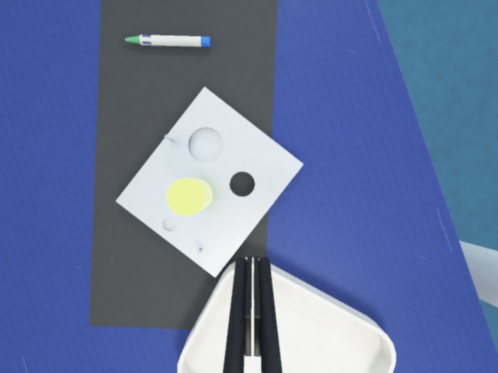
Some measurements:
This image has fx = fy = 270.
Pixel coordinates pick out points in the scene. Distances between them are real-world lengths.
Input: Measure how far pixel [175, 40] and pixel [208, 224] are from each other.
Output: 0.220 meters
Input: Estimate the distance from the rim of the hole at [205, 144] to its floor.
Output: 0.010 meters
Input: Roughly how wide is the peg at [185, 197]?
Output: 0.037 meters
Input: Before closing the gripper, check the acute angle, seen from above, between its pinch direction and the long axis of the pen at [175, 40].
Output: 1 deg
